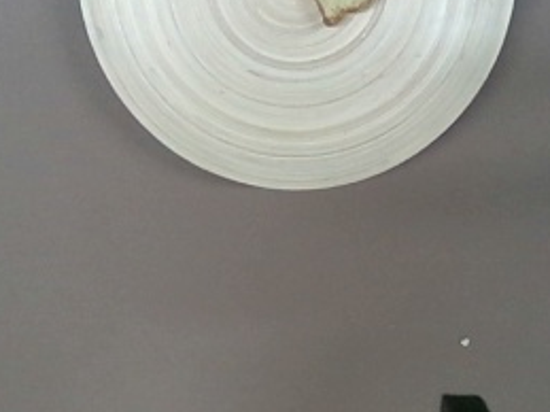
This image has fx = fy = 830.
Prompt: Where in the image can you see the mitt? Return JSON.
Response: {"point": null}

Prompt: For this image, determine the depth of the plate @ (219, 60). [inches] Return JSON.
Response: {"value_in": 23.6}

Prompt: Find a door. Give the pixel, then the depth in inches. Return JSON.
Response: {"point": null, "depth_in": null}

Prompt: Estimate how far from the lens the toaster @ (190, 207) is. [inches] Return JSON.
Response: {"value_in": null}

